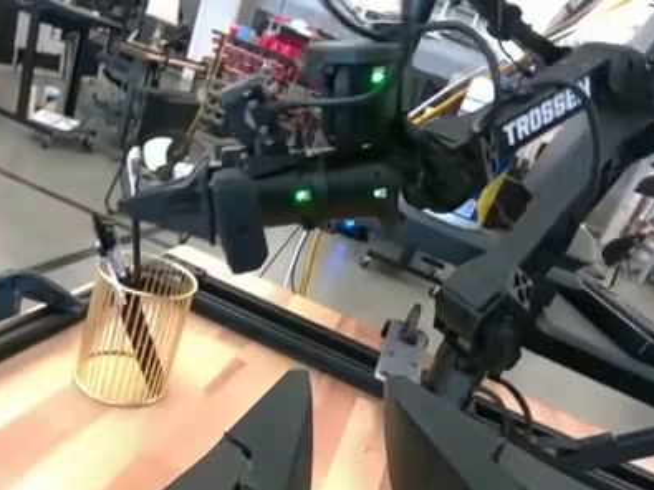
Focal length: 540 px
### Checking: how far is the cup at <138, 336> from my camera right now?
Around 411 mm.

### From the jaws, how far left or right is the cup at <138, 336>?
140 mm to the left.

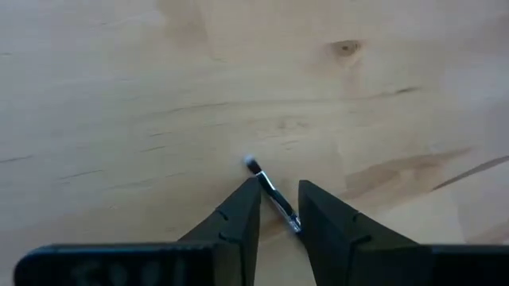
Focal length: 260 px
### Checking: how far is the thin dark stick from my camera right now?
Around 111 mm.

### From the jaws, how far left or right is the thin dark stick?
4 mm to the left.

